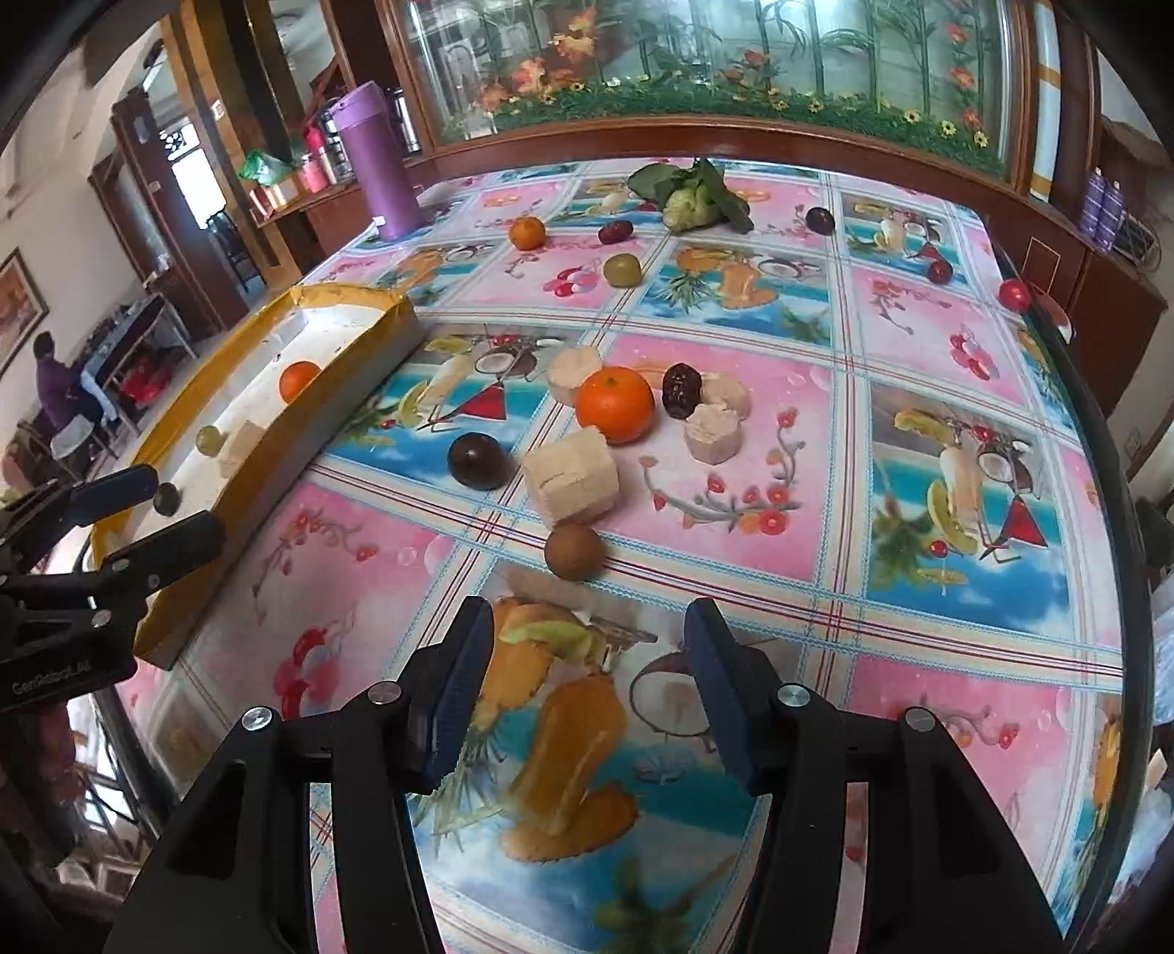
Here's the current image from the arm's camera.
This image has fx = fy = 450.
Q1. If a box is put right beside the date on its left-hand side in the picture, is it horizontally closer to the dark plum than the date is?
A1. yes

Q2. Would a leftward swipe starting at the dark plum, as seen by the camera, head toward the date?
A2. no

